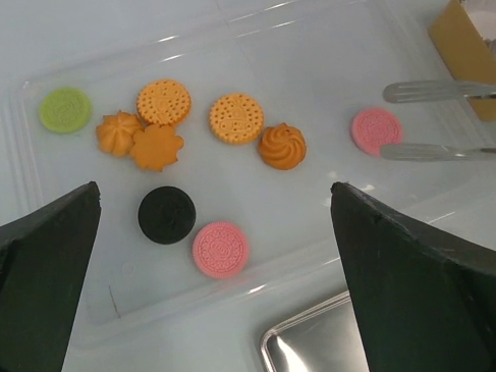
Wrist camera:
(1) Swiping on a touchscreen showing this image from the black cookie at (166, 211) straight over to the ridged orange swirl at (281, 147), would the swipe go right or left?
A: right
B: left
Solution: A
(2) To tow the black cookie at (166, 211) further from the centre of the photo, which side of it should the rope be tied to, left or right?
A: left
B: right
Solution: A
